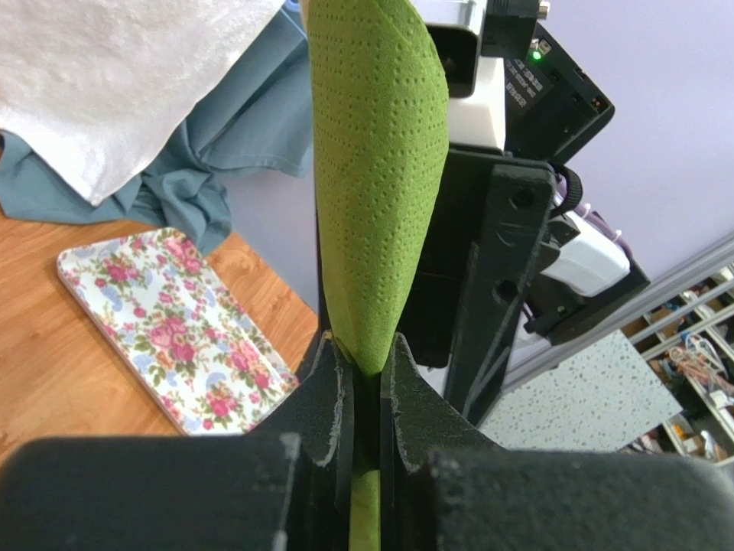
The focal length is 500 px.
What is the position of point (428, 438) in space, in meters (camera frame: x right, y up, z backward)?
(0.009, -0.024, -0.073)

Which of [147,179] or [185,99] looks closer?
[185,99]

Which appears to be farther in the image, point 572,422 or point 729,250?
point 572,422

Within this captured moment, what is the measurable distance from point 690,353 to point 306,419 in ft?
17.197

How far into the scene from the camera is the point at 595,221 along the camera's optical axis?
47.7 cm

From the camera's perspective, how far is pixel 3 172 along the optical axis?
540 mm

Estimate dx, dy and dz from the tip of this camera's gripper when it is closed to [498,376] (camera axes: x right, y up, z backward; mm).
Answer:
(50, -18, -40)

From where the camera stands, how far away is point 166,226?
0.717m

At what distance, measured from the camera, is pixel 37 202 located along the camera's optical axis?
1.838ft

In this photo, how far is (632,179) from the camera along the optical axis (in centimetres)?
77.6

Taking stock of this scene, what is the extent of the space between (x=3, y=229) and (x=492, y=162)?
546mm

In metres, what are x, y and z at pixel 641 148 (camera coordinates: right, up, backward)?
(0.422, 0.194, -0.755)

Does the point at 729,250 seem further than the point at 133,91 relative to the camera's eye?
Yes

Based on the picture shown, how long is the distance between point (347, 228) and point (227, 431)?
21.44 inches

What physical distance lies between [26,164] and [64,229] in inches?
3.34

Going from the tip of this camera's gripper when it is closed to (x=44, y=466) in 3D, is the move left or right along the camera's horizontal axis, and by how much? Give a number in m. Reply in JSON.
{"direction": "left", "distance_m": 0.022}

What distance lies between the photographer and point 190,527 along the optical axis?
30mm

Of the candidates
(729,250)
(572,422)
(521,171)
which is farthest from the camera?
(572,422)

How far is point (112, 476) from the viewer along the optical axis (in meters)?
0.032

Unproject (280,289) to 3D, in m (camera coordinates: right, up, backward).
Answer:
(-0.148, -0.025, -0.858)

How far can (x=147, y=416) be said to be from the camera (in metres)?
0.519

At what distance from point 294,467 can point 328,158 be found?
7.2 centimetres

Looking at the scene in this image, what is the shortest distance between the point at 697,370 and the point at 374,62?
17.258 ft

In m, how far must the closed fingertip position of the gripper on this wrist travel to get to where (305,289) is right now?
0.768

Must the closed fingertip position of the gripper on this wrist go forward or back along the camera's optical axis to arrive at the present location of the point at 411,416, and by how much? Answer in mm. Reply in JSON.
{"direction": "back", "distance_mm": 67}

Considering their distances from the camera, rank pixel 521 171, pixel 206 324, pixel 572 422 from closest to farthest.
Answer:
pixel 521 171 → pixel 206 324 → pixel 572 422

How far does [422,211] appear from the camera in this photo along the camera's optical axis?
0.344 feet
